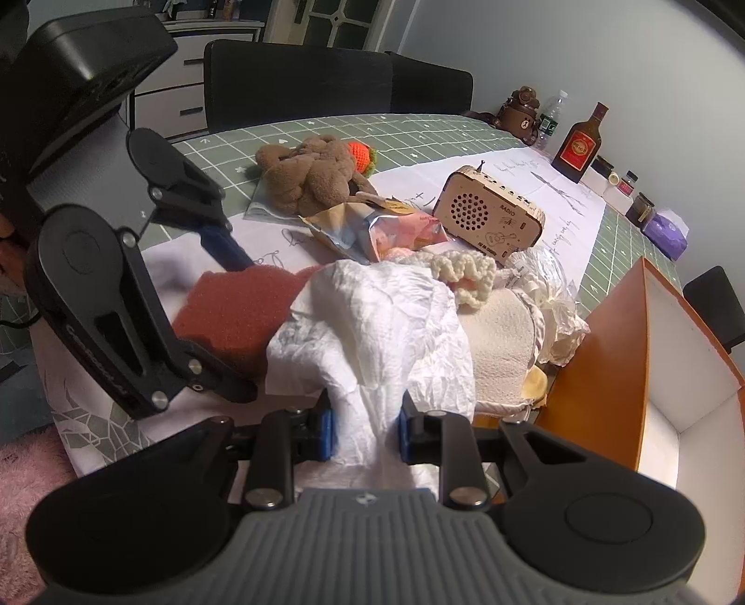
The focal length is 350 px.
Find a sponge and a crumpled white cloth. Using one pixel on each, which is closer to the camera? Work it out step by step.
Sponge: pixel (242, 307), depth ~ 18.2 cm
Crumpled white cloth: pixel (387, 326), depth ~ 12.6 cm
Compare the depths: 12.6 < 18.2
Closer: crumpled white cloth
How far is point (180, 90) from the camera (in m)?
1.329
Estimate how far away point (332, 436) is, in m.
0.111
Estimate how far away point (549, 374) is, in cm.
28.2
